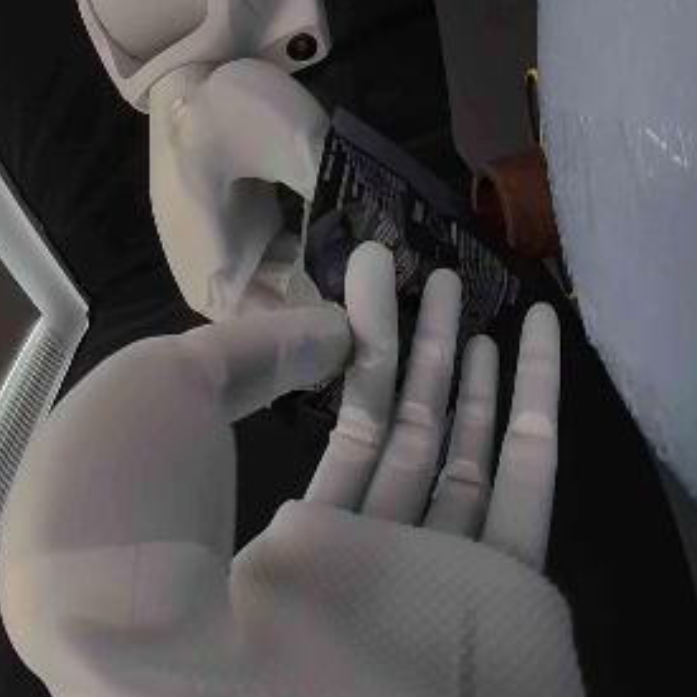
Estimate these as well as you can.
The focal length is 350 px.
> Taking depth into account, what's the distance between the spot at pixel <82, 313> and the spot at pixel <467, 110>, in centimeters?
around 168.9cm
> The spot at pixel <67, 193> or the spot at pixel <538, 247>: which one is farther away from the camera?
the spot at pixel <67, 193>
> Is the spot at pixel <503, 105> or is the spot at pixel <82, 313> the farther one from the camera?
the spot at pixel <82, 313>
